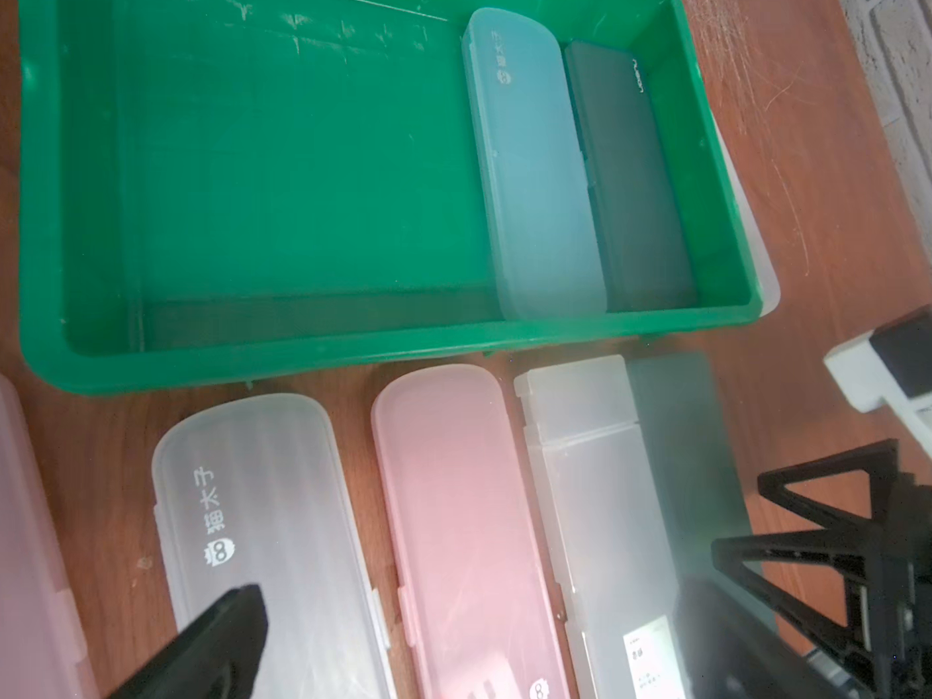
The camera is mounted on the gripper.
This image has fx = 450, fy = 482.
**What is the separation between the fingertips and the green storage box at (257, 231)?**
205 millimeters.

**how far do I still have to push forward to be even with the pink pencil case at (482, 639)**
75 millimeters.

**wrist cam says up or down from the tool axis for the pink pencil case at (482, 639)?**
Down.

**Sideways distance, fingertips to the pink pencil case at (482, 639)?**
4 millimeters to the right.

